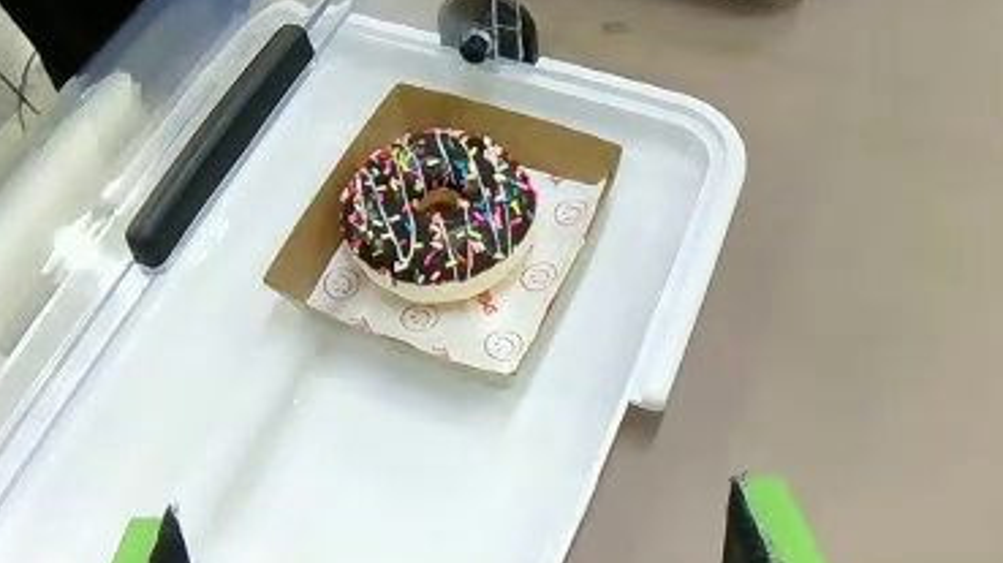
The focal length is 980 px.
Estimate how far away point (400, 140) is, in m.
0.494
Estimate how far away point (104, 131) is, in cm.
32.8
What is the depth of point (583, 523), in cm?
40.9
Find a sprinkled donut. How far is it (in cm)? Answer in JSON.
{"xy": [438, 216], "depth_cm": 46.4}
